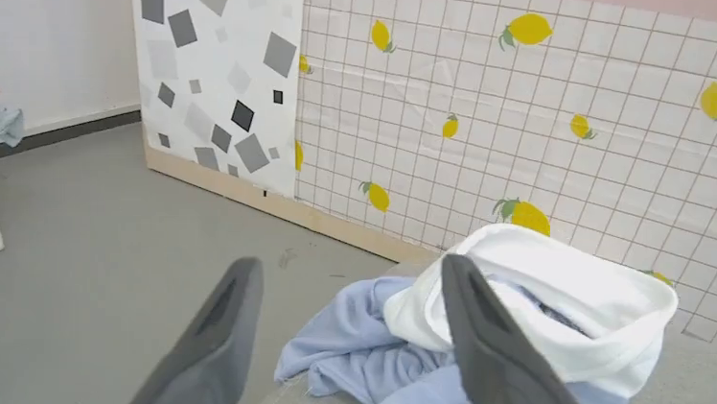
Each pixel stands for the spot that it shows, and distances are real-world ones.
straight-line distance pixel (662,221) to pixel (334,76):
72 cm
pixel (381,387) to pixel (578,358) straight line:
13 cm
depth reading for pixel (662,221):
87 cm
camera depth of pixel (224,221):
129 cm
